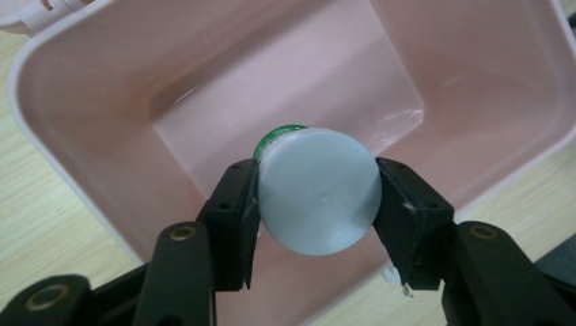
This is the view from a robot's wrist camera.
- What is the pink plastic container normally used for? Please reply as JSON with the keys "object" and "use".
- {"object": "pink plastic container", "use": "holding or storing items"}
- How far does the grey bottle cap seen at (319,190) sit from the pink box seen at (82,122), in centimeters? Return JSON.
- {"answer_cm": 12.1}
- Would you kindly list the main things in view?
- In view are a pink plastic bin, a round item with a pale grey top and a bit of green, black gripper jaws, and a light wood-look surface.
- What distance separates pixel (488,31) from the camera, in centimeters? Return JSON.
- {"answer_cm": 17.1}
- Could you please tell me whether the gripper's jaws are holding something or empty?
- The gripper's jaws are holding something between them.
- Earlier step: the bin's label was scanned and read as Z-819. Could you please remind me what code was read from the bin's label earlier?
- Z-819
